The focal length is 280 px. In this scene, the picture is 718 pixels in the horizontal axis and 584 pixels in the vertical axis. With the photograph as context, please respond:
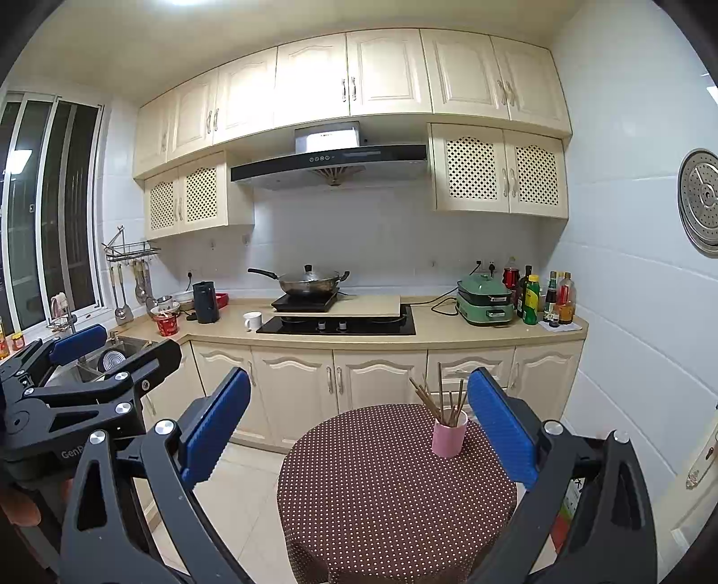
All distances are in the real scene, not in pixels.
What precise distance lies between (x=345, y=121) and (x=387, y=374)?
115.7cm

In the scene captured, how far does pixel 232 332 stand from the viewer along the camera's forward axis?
4.214ft

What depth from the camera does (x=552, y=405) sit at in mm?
1090

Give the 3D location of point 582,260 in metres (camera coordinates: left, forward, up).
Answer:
(-1.090, 1.008, 0.158)

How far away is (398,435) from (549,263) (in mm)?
1339

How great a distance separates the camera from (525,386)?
1085 millimetres

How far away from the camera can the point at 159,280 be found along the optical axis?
161.4 cm

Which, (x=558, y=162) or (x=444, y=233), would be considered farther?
(x=444, y=233)

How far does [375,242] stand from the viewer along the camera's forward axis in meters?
1.60

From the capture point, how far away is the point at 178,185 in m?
1.36

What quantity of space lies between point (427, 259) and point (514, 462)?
5.125 ft

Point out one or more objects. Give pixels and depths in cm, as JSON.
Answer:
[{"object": "round table", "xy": [395, 494], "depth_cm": 48.3}, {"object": "pink cup", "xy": [449, 435], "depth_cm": 55.9}]

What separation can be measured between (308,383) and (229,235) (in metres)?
1.15

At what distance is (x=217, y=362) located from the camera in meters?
1.27

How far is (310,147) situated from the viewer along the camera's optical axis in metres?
1.16

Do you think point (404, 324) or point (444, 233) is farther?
point (444, 233)

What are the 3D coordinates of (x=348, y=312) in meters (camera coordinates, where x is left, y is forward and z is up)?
(0.041, 1.281, -0.090)

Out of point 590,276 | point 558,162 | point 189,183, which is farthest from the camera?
point 189,183
